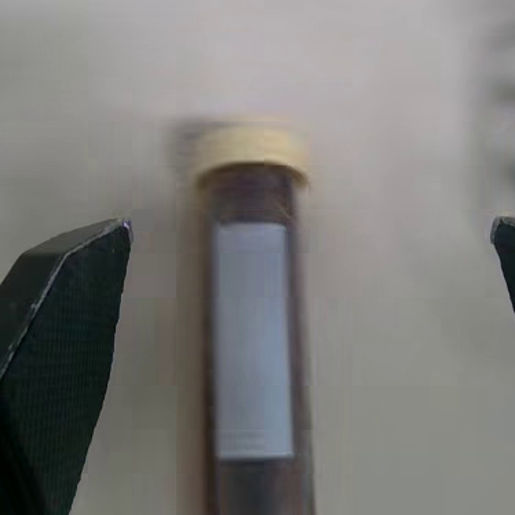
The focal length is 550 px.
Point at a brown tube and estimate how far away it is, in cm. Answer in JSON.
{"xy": [256, 358], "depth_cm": 14.0}
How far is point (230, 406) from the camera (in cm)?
13.6
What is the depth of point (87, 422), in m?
0.077
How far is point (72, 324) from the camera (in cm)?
7.4
